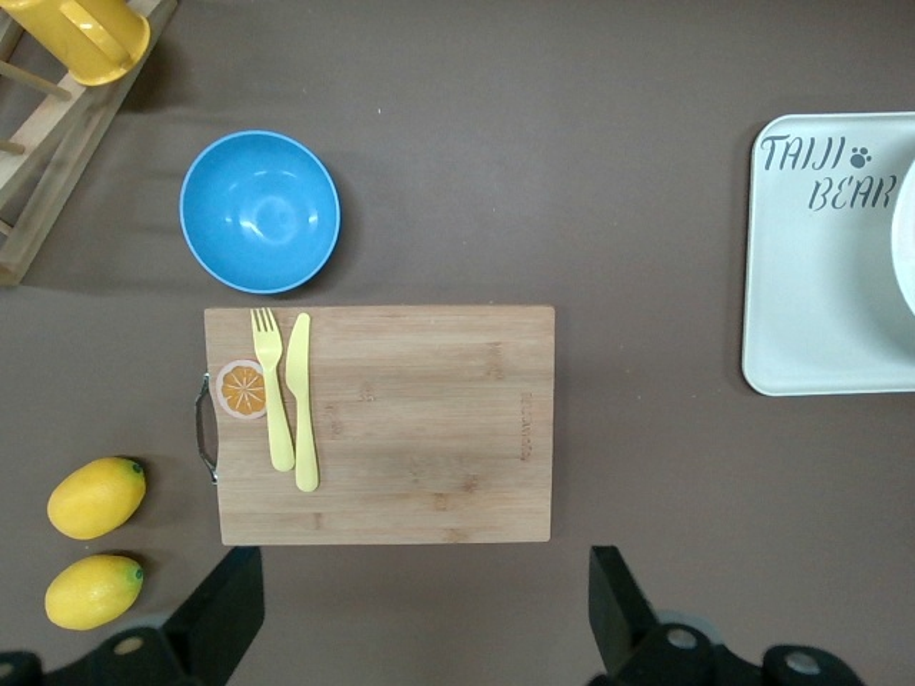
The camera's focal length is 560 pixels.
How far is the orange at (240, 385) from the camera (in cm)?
53.1
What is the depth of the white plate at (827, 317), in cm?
53.6
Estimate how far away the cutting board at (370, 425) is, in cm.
54.0
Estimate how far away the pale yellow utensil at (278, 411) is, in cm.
53.6
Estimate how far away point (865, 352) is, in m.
0.543
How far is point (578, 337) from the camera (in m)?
0.540
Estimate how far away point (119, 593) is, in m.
0.524
